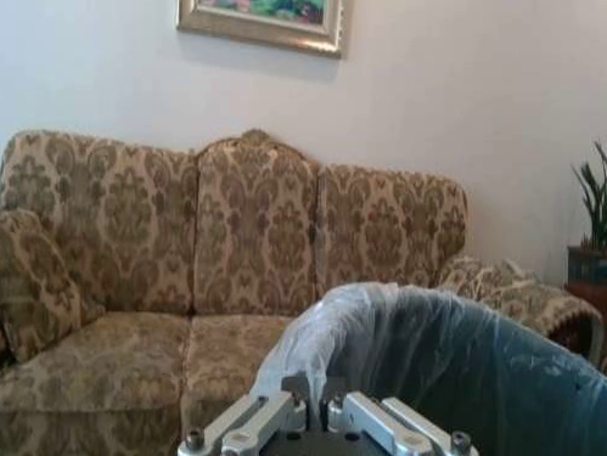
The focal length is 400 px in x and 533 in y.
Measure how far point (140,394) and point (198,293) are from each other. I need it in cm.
About 59.7 cm, straight-line.
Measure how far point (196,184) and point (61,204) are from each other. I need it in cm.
About 52.8 cm, straight-line.
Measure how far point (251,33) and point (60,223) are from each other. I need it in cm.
About 108.5 cm, straight-line.
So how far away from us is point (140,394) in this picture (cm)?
The depth is 107.6 cm.
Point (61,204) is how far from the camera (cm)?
Close to 153.8 cm.
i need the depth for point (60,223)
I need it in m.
I'd estimate 1.529 m.
